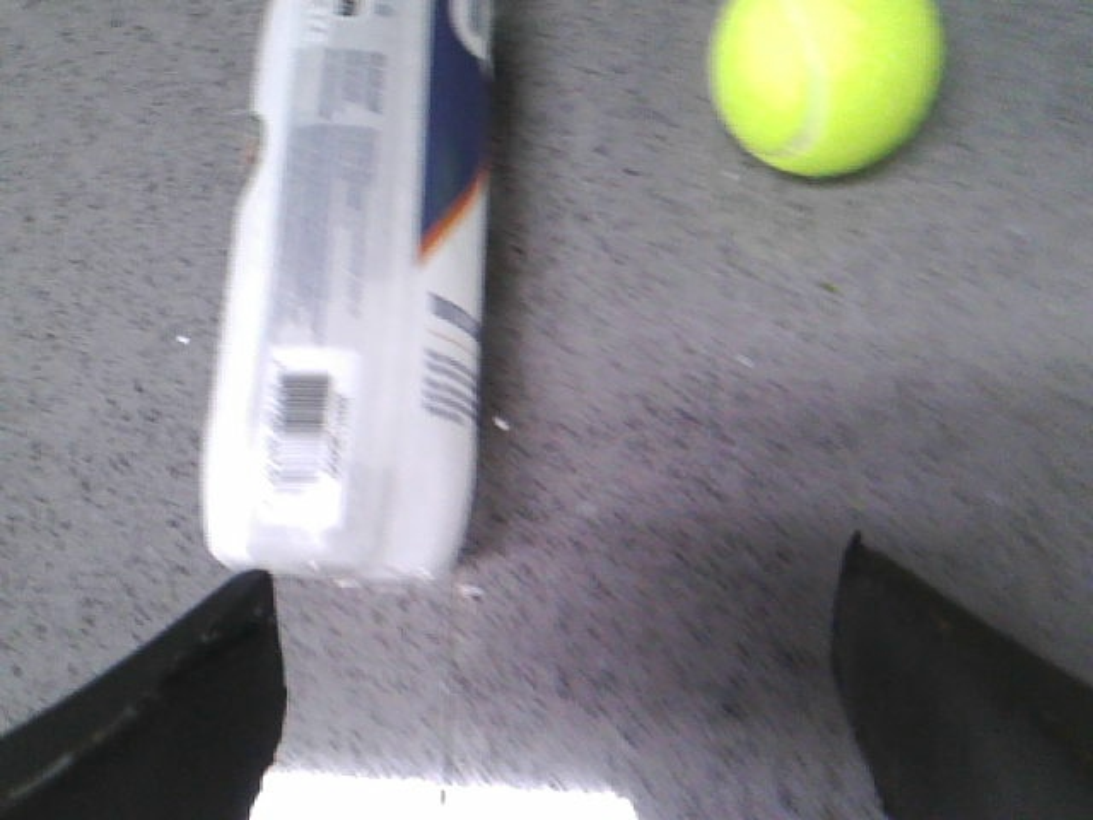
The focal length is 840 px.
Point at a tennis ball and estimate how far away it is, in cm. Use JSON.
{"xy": [822, 84], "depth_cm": 24.4}
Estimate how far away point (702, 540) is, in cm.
26.0
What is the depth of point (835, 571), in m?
0.252
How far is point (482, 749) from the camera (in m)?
0.251
